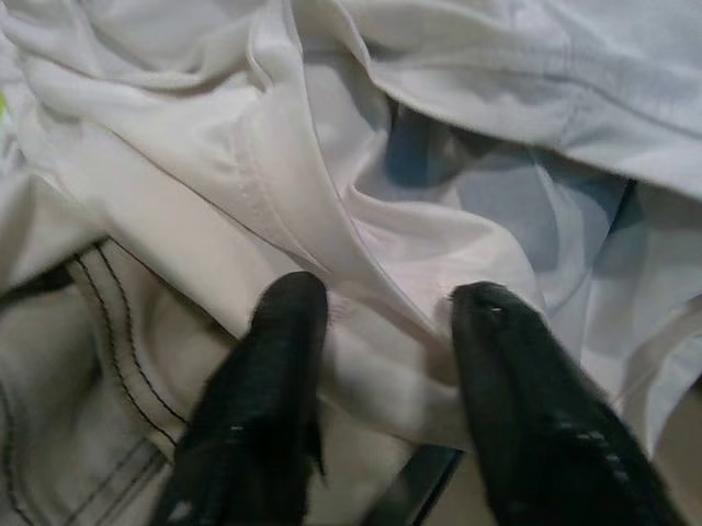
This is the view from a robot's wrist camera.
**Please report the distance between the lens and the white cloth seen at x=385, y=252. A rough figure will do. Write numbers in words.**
five inches

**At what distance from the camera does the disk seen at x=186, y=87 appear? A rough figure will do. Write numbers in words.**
not in view

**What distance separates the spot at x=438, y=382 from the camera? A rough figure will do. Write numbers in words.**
four inches

